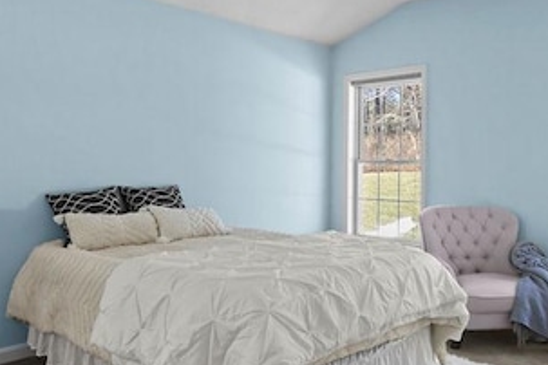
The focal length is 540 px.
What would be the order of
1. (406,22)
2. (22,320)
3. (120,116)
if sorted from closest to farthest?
(22,320) → (120,116) → (406,22)

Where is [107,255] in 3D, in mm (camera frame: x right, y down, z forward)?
(-952, 426, 3291)

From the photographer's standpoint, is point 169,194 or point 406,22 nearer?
point 169,194

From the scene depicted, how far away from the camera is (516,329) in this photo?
12.3 ft

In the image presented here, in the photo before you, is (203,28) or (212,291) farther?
(203,28)

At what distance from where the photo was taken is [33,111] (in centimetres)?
392

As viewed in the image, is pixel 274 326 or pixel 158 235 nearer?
pixel 274 326

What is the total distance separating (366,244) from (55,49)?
2.58m

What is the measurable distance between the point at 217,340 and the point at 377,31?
4.19 metres

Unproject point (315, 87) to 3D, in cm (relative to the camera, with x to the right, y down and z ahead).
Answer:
(46, -102, 582)

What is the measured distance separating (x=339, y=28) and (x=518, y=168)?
7.65ft

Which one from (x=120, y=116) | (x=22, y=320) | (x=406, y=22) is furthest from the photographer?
(x=406, y=22)

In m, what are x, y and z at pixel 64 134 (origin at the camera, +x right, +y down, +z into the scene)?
(-1.48, -0.34, 4.07)

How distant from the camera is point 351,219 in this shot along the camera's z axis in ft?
19.2

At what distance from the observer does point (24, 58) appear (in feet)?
12.7

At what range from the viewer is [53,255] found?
3496 millimetres

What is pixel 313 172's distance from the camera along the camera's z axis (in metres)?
5.83

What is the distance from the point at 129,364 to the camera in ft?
8.29

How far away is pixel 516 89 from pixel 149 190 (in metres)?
3.14

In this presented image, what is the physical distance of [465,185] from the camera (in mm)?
4801

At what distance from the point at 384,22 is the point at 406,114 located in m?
0.97

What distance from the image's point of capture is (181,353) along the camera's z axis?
2205mm

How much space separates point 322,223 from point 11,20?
3.49m
